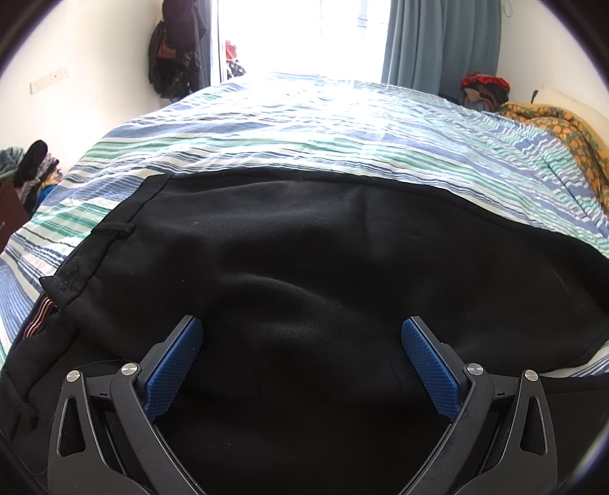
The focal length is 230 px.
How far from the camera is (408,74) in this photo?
4.673 feet

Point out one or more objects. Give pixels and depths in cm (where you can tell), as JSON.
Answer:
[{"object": "wall", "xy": [120, 47]}, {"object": "orange patterned blanket", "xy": [563, 133]}, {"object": "bright window", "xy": [304, 34]}, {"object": "striped bed sheet", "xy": [304, 126], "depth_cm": 37.2}]

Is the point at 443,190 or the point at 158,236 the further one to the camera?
the point at 443,190

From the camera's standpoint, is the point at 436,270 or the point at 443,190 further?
the point at 443,190

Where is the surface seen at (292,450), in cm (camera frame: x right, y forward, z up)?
(-0.4, 7.0, -8.0)

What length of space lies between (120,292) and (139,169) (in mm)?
214

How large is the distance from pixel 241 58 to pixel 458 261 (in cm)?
343.1

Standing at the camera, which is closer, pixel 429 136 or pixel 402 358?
pixel 402 358

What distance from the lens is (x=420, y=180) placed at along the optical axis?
0.747 feet

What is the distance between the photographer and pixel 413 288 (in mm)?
123

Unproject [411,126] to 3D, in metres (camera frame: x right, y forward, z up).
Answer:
(0.259, 0.454, 0.299)

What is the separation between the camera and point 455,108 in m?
0.90

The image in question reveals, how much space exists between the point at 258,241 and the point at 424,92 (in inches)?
87.05

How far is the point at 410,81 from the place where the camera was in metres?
1.46

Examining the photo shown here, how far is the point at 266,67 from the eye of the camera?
7.363 feet

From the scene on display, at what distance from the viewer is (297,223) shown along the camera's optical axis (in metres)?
0.14

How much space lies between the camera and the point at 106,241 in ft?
0.46

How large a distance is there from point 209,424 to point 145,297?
8.0 centimetres
